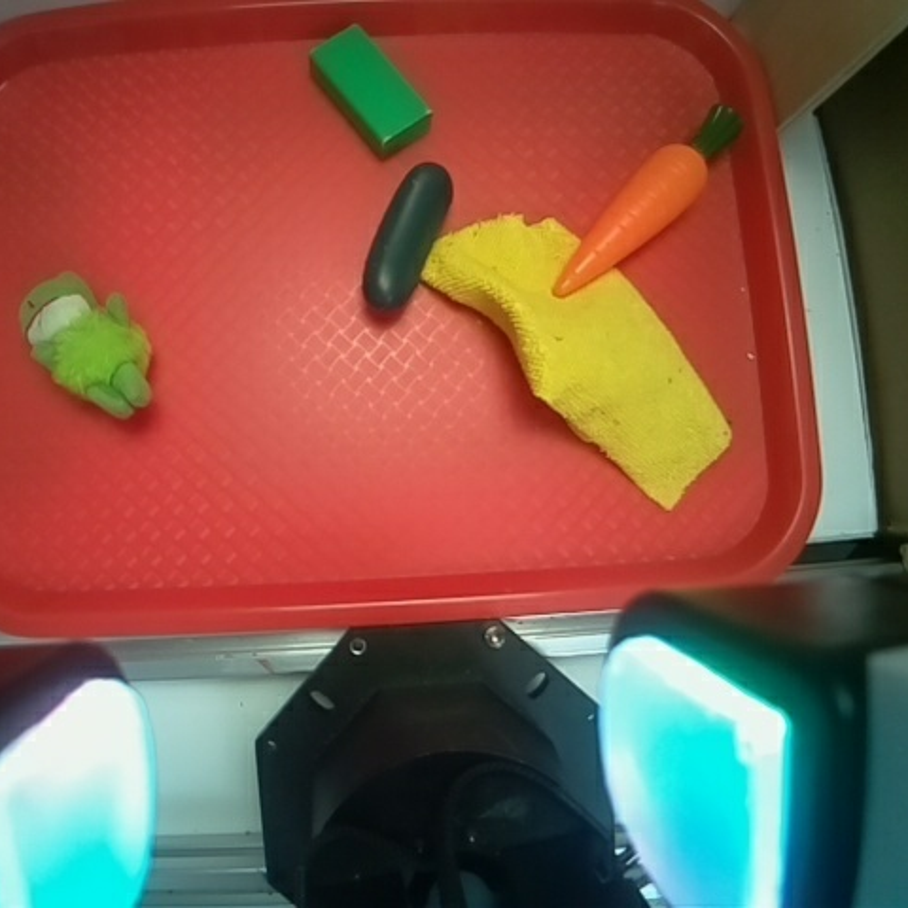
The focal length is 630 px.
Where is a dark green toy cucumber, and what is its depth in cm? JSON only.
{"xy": [407, 235], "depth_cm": 27.6}
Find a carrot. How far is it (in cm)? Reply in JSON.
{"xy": [642, 203], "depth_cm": 27.8}
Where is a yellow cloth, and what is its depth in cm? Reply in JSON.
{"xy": [602, 358], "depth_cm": 26.0}
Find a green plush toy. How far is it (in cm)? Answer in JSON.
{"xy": [89, 343], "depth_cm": 26.7}
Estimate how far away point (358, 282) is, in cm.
29.6
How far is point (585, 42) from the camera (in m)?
0.305
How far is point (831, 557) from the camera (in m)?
0.296
